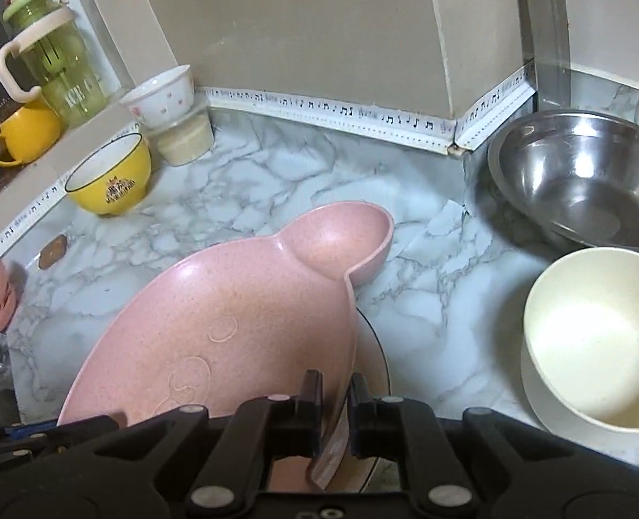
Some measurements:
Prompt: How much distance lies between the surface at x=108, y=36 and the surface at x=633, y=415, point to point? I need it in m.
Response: 0.769 m.

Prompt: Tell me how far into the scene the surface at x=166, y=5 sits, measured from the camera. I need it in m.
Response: 0.480 m.

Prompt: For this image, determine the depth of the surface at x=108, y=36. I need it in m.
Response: 0.508 m.

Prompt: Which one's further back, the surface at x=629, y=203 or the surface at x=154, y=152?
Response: The surface at x=154, y=152.

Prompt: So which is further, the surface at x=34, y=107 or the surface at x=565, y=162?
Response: The surface at x=34, y=107.

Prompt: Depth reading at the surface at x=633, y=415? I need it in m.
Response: 0.170 m.

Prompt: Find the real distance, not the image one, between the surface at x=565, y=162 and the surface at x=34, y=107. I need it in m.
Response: 0.693 m.

